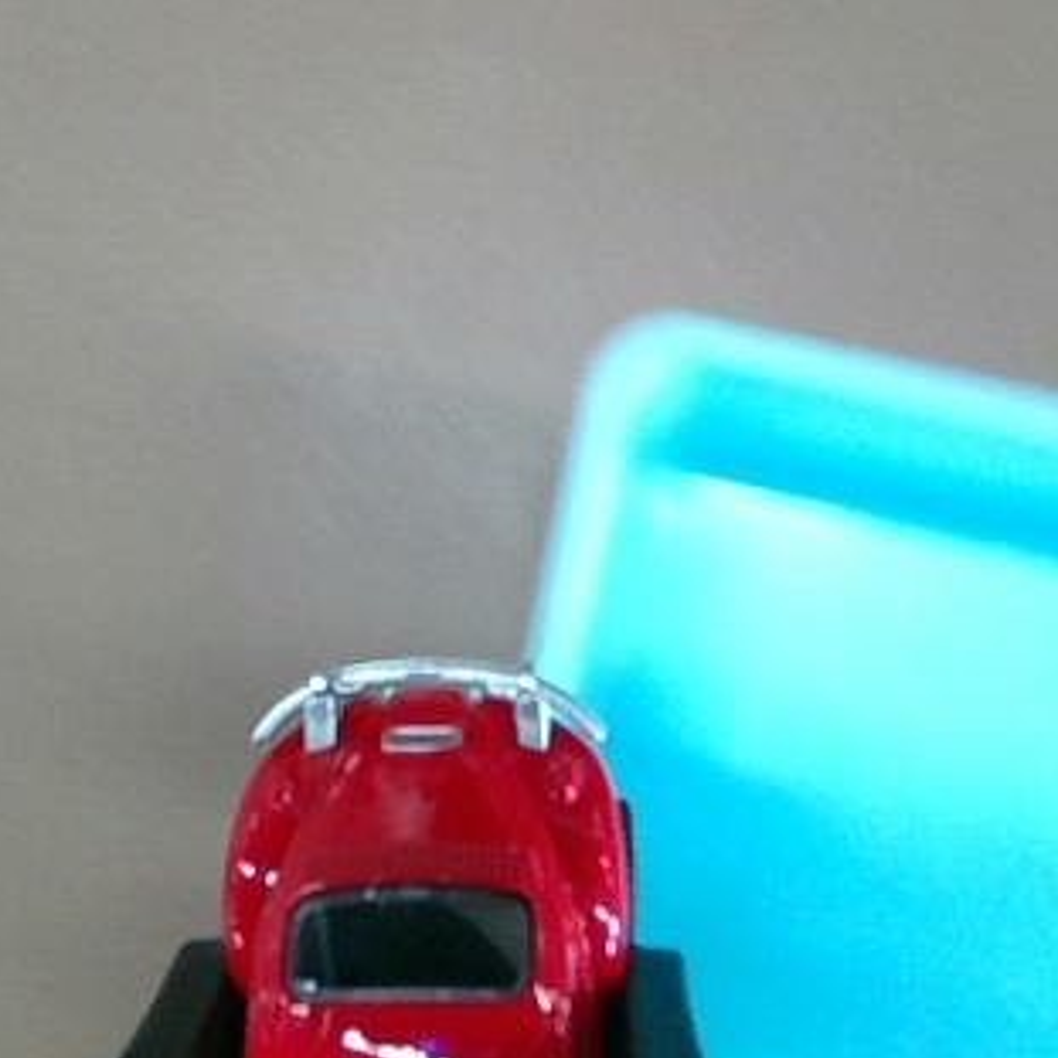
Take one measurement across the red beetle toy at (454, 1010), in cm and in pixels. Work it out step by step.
Actual size ~ 3.6 cm
Endpoints: (243, 1010), (603, 1010)
Size in pixels = 603 - 243 = 360 px
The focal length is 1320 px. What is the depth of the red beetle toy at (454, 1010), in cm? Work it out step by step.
Distance = focal length * actual size / size in pixels = 1320 * 3.6 / 360 = 13.2 cm
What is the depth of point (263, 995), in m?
0.129
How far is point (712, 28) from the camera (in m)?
0.304
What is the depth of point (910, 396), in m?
0.208
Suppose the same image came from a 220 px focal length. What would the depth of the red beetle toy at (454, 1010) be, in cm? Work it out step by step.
Distance = focal length * actual size / size in pixels = 220 * 3.6 / 360 = 2.2 cm
